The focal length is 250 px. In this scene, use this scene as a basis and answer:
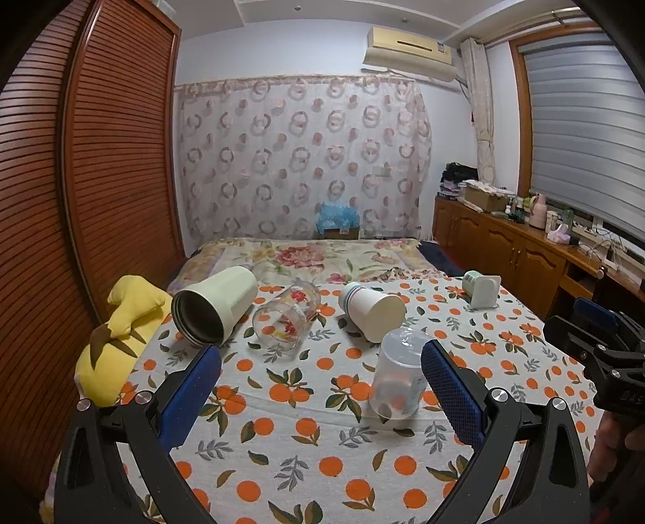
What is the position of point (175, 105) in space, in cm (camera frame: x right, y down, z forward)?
(-135.8, -156.8, 160.0)

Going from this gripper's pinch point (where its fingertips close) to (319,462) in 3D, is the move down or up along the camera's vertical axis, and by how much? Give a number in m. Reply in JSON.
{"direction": "down", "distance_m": 0.134}

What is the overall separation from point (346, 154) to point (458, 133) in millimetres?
1216

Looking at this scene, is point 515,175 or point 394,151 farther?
point 394,151

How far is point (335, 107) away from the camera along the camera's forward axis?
5.934 ft

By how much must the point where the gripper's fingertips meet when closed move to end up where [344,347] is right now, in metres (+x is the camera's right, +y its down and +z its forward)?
(0.030, 0.064, 0.192)

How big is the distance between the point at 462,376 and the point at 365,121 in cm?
229.7

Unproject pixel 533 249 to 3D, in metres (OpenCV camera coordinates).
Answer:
(1.257, -0.146, 1.072)

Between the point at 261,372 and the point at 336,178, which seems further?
the point at 336,178

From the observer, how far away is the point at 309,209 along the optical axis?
7.195 ft

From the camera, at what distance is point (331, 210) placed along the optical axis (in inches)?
85.46

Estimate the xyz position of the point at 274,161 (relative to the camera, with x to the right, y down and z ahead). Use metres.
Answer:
(-0.418, -0.980, 1.980)

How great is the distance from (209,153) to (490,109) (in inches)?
102.03

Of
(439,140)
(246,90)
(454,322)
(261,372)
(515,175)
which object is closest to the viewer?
(261,372)

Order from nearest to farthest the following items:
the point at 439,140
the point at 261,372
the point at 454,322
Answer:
the point at 261,372
the point at 454,322
the point at 439,140

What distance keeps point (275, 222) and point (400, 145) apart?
1.363m

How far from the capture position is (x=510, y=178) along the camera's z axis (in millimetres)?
1558

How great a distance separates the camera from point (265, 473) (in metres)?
0.162

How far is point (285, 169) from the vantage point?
2017 mm

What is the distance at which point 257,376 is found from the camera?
0.272 meters

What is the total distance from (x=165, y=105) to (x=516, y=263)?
88.05 inches

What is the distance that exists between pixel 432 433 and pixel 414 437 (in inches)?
0.78

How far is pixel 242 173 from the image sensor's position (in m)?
1.991

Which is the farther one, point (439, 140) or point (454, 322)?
point (439, 140)

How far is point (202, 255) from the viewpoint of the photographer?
1.228 metres

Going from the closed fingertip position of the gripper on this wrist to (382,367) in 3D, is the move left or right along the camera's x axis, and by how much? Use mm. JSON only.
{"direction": "right", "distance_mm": 54}

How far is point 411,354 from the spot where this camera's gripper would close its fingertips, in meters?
0.109
